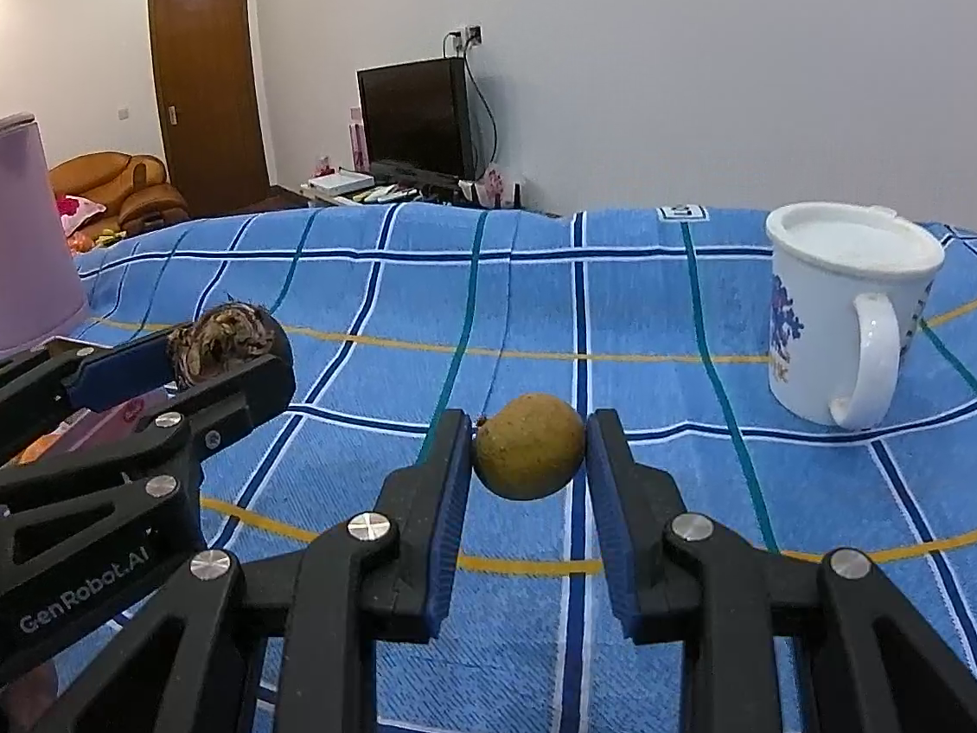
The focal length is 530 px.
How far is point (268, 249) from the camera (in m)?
0.421
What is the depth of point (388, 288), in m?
0.383
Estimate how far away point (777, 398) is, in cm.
26.8
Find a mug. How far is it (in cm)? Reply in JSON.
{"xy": [852, 272], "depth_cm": 20.3}
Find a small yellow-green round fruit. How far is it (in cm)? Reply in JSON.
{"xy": [529, 447], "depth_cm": 11.2}
